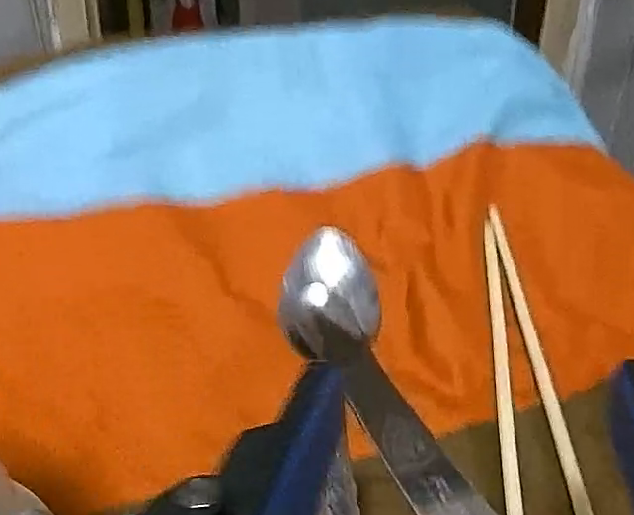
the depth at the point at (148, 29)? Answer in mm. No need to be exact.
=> 1669 millimeters
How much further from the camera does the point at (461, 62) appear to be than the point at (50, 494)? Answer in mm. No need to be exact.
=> 202 millimeters
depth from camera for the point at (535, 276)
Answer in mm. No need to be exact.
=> 240 millimeters
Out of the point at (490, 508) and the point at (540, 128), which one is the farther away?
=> The point at (540, 128)
